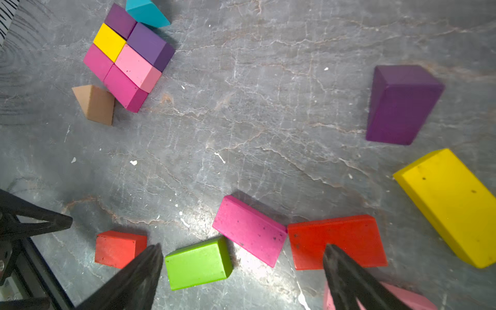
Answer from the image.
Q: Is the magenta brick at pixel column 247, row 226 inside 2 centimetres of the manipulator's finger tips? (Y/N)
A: N
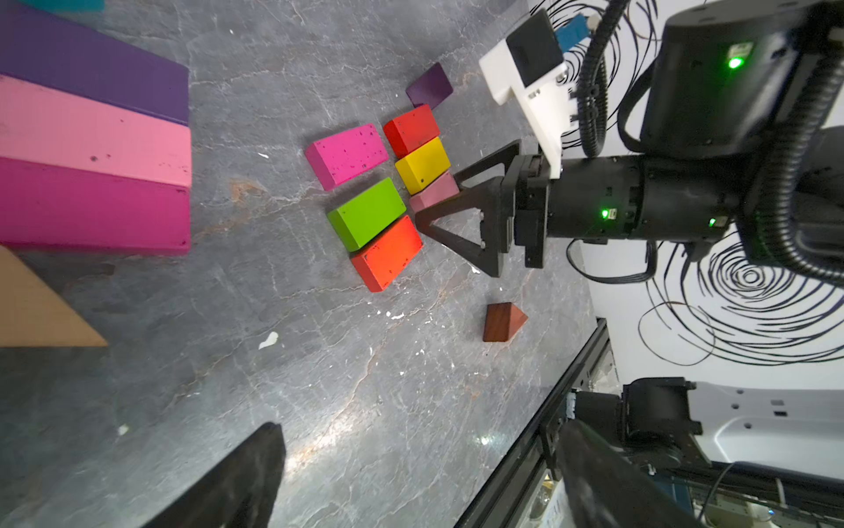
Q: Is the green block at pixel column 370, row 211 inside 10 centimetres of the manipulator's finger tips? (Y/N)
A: N
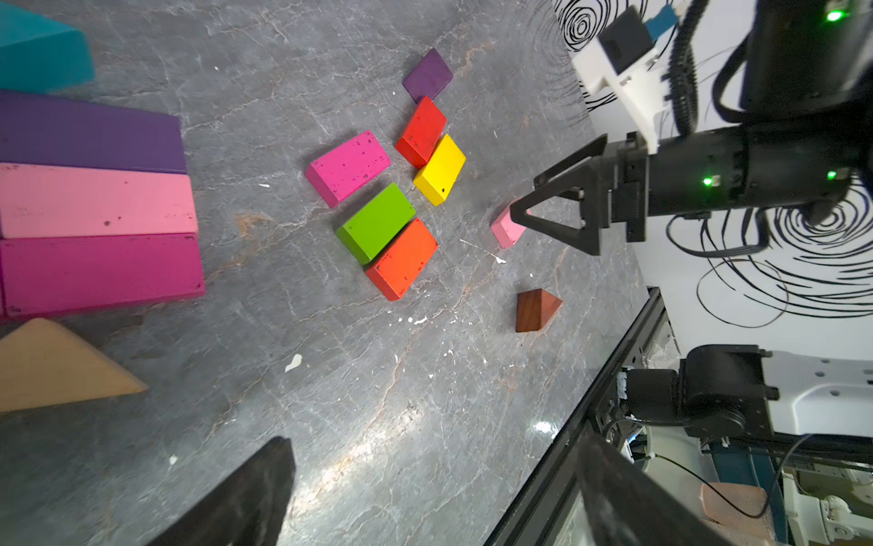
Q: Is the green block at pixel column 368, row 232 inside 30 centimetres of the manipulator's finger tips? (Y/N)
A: Y
